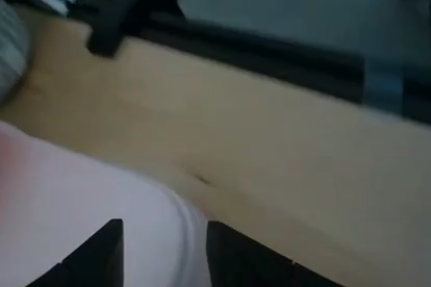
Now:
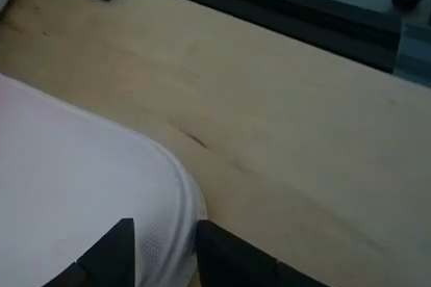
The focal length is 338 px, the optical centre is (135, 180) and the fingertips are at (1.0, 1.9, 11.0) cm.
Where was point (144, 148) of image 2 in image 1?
[152, 190]
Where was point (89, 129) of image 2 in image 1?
[106, 181]
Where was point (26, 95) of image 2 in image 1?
[51, 155]
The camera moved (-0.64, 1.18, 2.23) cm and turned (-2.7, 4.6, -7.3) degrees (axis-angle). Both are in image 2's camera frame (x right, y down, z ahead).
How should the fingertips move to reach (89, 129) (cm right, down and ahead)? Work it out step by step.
Match in image 1: (106, 181)
Lens distortion: small
With the camera's turn undone = (106, 181) rotated by (2.7, -4.6, 7.3) degrees = (80, 160)
Shift in y = 160 - 129 = 31 px
Pixels from centre = 160 - 180 = -20 px
Depth = (focal length * move down - pixels from centre * move ahead) / shift = (338 * 1.18 - (-20) * 2.23) / 31 = (398.84 - (-44.6)) / 31 = 443.44 / 31 = 14.3 cm
Right of the camera = (x - centre x) * depth / focal length = (89 - 135) * 14.3 / 338 = -1.9 cm
Down from the camera = (y - centre y) * depth / focal length = (129 - 180) * 14.3 / 338 = -2.2 cm
Offset = (right, down, depth) - fingertips = (-1.9, -2.2, 14.3) - (1.0, 1.9, 11.0) = (-2.9, -4.1, 3.3) cm
Would the fingertips close on that exact spot? no
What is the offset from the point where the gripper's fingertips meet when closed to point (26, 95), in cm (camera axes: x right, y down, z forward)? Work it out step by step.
Match in image 1: (51, 155)
Lens distortion: small
With the camera's turn undone = (51, 155) rotated by (2.7, -4.6, 7.3) degrees = (26, 126)
Shift in y = 126 - 95 = 31 px
Pixels from centre = 126 - 180 = -54 px
Depth = (focal length * move down - pixels from centre * move ahead) / shift = (338 * 1.18 - (-54) * 2.23) / 31 = (398.84 - (-120.42)) / 31 = 519.26 / 31 = 16.8 cm
Right of the camera = (x - centre x) * depth / focal length = (26 - 135) * 16.8 / 338 = -5.4 cm
Down from the camera = (y - centre y) * depth / focal length = (95 - 180) * 16.8 / 338 = -4.2 cm
Offset = (right, down, depth) - fingertips = (-5.4, -4.2, 16.8) - (1.0, 1.9, 11.0) = (-6.4, -6.1, 5.8) cm
Would the fingertips close on that exact spot? no
